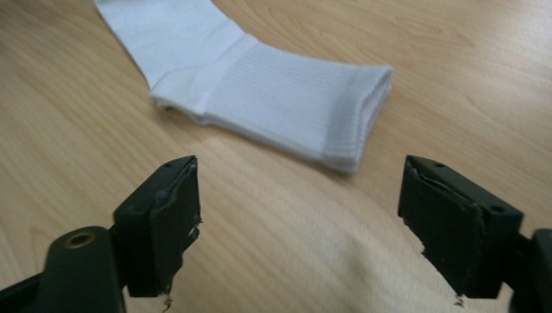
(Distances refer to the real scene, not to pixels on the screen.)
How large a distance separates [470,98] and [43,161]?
0.286 m

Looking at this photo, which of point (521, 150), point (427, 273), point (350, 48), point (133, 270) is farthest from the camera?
point (350, 48)

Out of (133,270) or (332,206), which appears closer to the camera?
(133,270)

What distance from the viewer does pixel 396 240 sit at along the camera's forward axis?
14.5cm

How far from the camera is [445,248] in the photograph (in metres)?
0.076

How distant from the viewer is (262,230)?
0.153 meters

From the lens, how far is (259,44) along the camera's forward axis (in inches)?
8.44

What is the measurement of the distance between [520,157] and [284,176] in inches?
5.35

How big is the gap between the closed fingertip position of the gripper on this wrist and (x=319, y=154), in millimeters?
56

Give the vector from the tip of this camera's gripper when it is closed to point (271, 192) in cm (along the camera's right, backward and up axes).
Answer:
(-1.1, -5.1, -1.4)

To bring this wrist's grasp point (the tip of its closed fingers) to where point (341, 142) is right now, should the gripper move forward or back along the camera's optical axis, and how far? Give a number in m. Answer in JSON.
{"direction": "forward", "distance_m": 0.045}

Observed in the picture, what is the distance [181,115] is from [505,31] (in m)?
0.247

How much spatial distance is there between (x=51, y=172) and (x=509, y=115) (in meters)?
0.295

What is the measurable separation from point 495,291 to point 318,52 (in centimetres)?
18.6

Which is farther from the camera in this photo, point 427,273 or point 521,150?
point 521,150

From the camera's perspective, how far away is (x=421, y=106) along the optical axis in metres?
0.184

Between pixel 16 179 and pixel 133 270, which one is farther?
pixel 16 179

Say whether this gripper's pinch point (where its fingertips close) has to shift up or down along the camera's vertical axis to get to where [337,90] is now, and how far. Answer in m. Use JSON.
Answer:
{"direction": "up", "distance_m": 0.049}

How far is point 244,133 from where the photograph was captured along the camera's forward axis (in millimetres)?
182

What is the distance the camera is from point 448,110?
0.181m

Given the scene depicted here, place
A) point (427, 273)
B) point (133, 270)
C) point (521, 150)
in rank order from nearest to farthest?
point (133, 270), point (427, 273), point (521, 150)

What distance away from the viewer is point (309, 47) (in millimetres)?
219

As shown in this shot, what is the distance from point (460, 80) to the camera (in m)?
0.192

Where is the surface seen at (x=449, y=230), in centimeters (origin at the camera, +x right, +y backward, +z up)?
(4.6, -7.4, -1.9)

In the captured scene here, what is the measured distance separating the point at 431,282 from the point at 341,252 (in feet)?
0.143

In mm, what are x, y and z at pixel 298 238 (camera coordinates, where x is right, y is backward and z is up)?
(12, -150, -43)

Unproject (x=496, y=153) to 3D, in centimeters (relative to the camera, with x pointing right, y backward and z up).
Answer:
(12.9, -16.4, 0.2)
